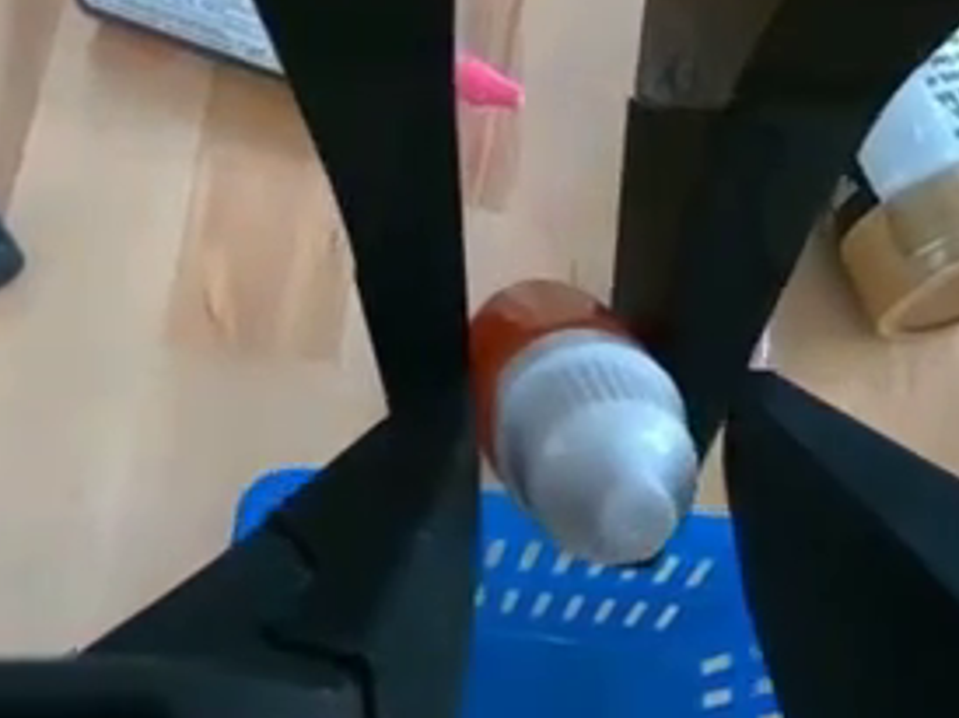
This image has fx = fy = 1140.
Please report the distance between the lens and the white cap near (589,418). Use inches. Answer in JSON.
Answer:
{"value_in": 4}
